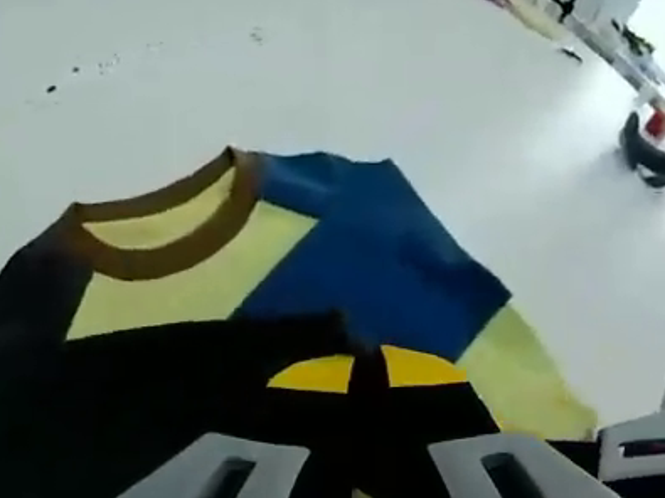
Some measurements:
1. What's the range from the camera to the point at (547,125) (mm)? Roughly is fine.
445 mm.
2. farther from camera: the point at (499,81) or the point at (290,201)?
The point at (499,81).
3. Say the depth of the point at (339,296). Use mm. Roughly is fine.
212 mm.
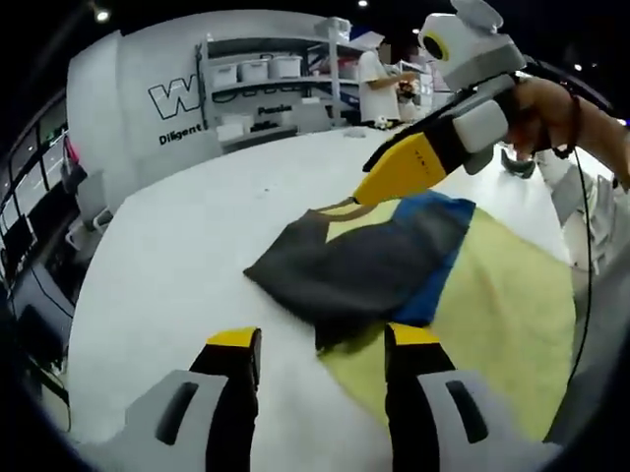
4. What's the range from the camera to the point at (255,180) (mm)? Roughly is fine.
490 mm.
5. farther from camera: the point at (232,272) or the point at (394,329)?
The point at (232,272).
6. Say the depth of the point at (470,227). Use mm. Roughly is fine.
268 mm.
